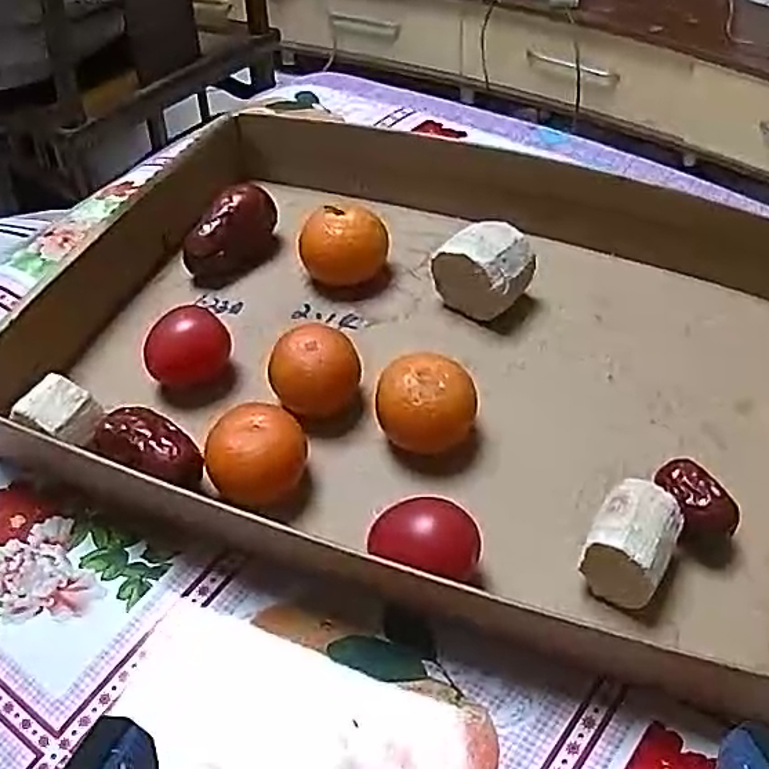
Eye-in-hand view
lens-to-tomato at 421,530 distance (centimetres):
24.3
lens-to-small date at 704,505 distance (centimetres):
25.6
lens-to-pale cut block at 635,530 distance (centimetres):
24.0
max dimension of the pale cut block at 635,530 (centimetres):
3.7
